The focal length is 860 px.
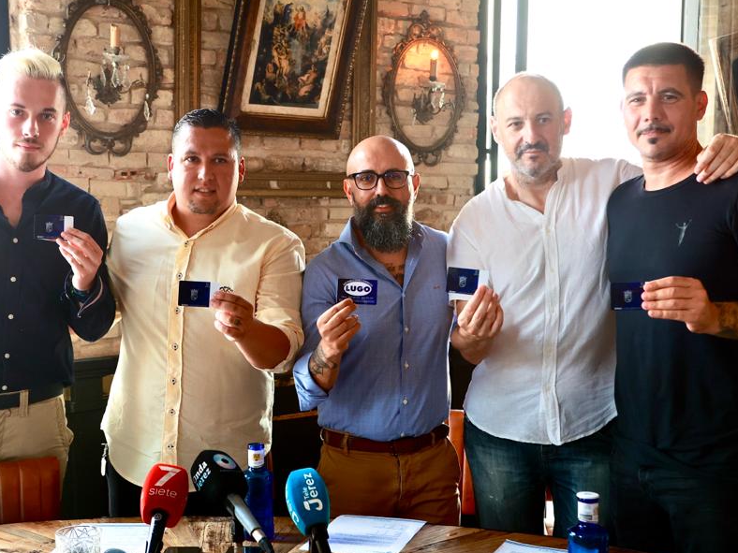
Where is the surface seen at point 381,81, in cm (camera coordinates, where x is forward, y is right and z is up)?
(500, 7, 113)

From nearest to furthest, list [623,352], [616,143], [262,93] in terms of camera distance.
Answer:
1. [623,352]
2. [262,93]
3. [616,143]

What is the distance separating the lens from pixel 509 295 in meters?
2.73

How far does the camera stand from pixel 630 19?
570 centimetres

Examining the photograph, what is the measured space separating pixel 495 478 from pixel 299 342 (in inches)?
29.9

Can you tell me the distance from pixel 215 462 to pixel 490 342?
3.94 feet

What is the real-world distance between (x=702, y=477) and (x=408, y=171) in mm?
1303

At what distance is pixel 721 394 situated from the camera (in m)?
2.42

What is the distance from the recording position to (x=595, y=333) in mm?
2683

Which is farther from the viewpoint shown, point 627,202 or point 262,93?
point 262,93

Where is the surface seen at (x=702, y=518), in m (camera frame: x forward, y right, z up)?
(2.41, 0.92, -0.67)

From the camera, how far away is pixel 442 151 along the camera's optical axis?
5.25 metres

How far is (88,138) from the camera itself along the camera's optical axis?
12.7ft

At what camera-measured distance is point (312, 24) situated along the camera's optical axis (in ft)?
14.9

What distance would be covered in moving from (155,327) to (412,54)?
286 centimetres

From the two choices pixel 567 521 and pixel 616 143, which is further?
pixel 616 143

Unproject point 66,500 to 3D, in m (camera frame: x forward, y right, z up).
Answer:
(3.92, -1.40, -1.03)

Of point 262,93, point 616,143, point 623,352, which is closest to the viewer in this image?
point 623,352

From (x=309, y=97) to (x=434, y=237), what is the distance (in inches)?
78.2

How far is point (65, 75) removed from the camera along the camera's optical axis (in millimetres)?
3782

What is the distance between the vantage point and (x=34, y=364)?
9.25 ft

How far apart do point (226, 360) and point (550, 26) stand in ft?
12.3

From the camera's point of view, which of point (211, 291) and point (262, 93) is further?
point (262, 93)
